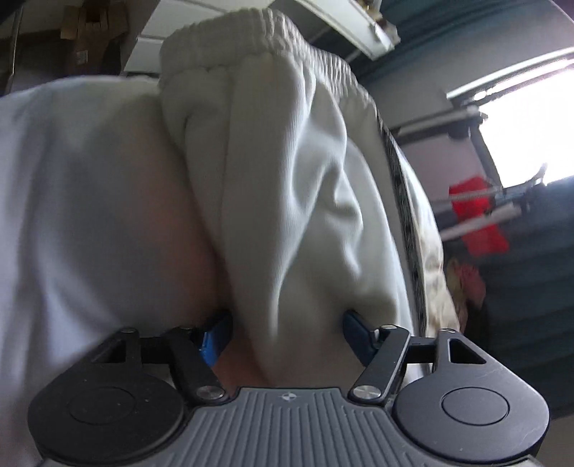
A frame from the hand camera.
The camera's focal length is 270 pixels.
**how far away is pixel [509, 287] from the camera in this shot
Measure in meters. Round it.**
Its depth is about 1.2 m.

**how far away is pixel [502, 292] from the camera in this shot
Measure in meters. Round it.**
Its depth is about 1.3 m.

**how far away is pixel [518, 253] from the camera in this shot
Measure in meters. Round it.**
Its depth is about 1.2 m.

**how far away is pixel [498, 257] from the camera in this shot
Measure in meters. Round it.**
Its depth is about 1.3 m.

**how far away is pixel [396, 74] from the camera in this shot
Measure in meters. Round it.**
Its depth is about 1.4 m.

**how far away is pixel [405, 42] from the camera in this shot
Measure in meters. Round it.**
Its depth is about 1.3 m.

